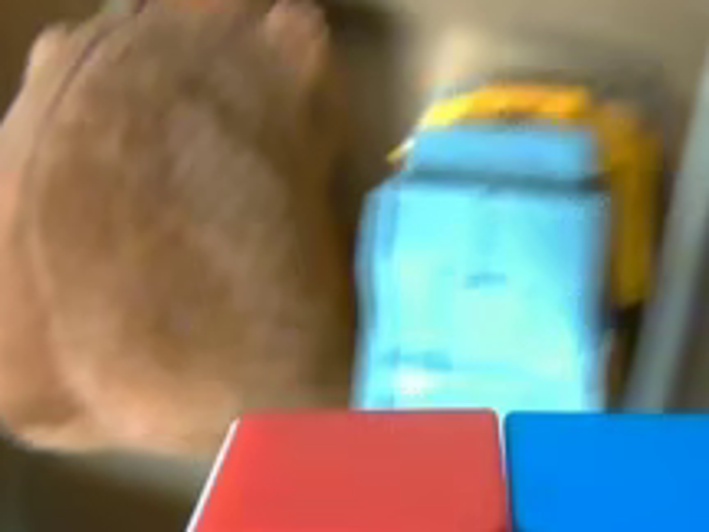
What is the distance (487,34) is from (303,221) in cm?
7.8

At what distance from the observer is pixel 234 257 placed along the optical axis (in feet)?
0.711

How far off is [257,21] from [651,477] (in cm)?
18.6

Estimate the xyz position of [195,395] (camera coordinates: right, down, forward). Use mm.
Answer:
(-31, 26, 215)

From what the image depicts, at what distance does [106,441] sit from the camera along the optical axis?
0.222 m

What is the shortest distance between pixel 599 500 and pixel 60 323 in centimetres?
14.8

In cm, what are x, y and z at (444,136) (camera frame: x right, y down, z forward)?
(1.8, -2.4, 20.6)

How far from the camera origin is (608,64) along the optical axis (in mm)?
261

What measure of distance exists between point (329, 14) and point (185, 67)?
0.068m

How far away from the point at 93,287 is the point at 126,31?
0.062 metres

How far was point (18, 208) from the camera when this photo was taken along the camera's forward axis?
21.3 cm

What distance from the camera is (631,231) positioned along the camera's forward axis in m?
0.206

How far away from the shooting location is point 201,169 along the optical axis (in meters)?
0.217

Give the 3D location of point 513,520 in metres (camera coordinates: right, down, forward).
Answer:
(0.013, 0.020, 0.081)

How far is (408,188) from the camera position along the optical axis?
0.203m

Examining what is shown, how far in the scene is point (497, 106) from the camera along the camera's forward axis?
0.739 feet

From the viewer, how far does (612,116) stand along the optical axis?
23.3 centimetres
